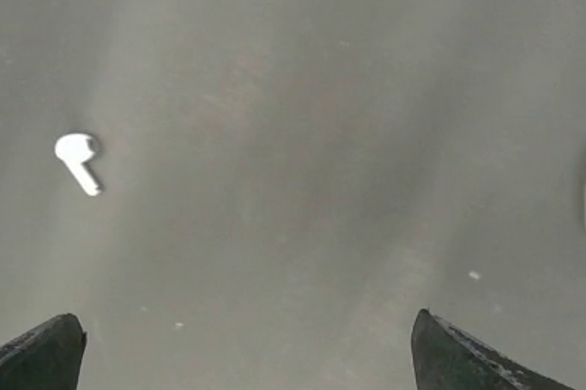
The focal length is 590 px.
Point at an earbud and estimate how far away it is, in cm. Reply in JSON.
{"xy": [79, 161], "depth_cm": 29.6}
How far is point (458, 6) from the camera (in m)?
0.23
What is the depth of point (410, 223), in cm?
24.4
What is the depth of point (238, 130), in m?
0.27
